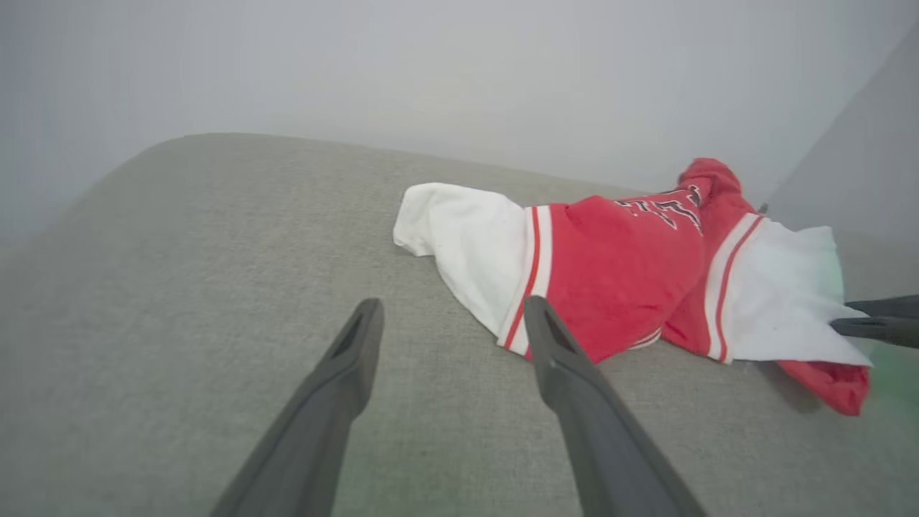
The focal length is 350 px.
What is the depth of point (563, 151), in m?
0.592
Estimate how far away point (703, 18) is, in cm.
45.8
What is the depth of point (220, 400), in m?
0.180
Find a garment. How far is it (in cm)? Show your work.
Location: (668, 264)
Edges: (398, 218), (841, 297)
Size in the image = √((841 − 398)² + (297 − 218)²) = 450 px
True size ≈ 32.7 cm
Depth = focal length × true size ÷ size in the image = 350 × 32.7 ÷ 450 = 25.4 cm
